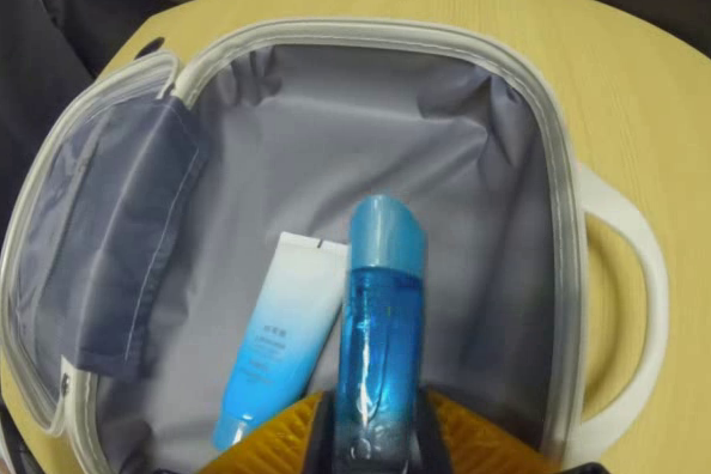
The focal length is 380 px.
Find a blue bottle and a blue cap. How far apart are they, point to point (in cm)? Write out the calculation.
Blue bottle: pixel (378, 338), depth ≈ 15.6 cm
Blue cap: pixel (384, 228), depth ≈ 18.3 cm
Gap across the image ≈ 5.4 cm
Depth gap = 18.3 - 15.6 = 2.7 cm
Straight-line distance = sqrt(gap across the image^2 + depth gap^2) = sqrt(5.4^2 + 2.7^2) = 6.0 cm
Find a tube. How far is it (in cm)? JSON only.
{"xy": [293, 311], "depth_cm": 19.2}
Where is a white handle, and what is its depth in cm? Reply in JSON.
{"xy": [613, 415], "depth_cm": 12.4}
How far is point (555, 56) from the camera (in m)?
0.279
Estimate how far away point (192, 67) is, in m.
0.204
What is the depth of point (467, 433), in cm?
11.0
